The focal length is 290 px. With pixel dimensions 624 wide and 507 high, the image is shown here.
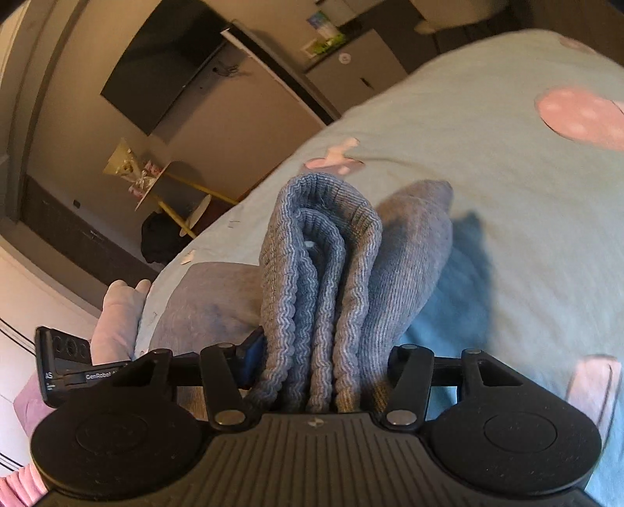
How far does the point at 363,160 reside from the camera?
0.387 m

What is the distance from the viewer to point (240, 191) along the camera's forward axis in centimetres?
212.0

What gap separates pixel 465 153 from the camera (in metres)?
0.256

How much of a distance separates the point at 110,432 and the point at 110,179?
8.705ft

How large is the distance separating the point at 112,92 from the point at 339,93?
1564mm

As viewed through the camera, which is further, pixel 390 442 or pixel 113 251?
pixel 113 251

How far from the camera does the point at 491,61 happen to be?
311 mm

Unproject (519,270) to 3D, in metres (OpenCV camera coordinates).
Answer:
(0.143, 0.004, 0.171)

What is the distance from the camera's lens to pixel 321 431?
0.179 feet

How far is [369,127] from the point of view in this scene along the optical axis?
441mm

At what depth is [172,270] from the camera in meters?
0.800

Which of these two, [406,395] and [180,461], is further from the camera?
[406,395]

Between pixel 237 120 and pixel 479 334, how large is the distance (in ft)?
6.408

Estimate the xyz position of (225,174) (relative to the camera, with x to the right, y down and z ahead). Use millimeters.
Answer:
(-680, -670, 2006)

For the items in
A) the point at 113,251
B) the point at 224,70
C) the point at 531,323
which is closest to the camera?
the point at 531,323

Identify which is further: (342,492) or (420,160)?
(420,160)

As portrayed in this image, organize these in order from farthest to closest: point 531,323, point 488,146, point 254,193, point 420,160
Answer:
point 254,193
point 420,160
point 488,146
point 531,323

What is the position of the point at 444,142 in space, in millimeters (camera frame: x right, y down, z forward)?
(143, -138, 286)

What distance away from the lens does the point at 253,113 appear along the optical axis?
168.2 centimetres

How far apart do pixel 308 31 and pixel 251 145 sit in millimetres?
870

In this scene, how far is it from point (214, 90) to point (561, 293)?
1.994 m

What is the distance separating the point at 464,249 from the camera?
20.9cm
